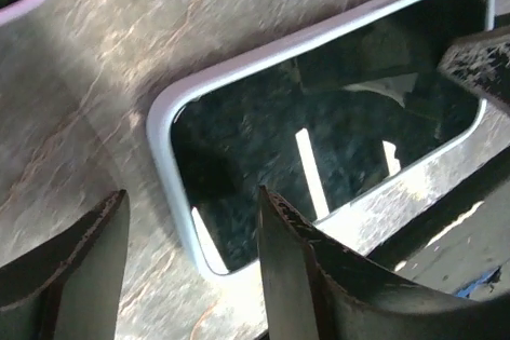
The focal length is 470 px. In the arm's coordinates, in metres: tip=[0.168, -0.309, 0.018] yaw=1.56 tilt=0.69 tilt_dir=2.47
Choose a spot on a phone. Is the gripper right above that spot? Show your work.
Phone: pixel (306, 119)
Spot straight below the gripper: (189, 198)
Gap right in the picture ≈ 0.046 m
Gap up in the picture ≈ 0.019 m
Picture right, in the arm's axes = (cos(yaw), sin(yaw)) = (cos(1.56), sin(1.56)) = (0.011, 1.000)
Picture up, in the arm's axes = (-sin(yaw), cos(yaw)) = (-1.000, 0.011)
Move = gap right * picture right + gap up * picture up = 0.046 * (0.011, 1.000) + 0.019 * (-1.000, 0.011) = (-0.018, 0.046) m
Goal = tip + move = (0.168, -0.309) + (-0.018, 0.046) = (0.150, -0.263) m
Length of the move = sqrt((-0.018)^2 + 0.046^2) = 0.049 m
Lined up (within 0.02 m)? 0.049 >= 0.02, so no
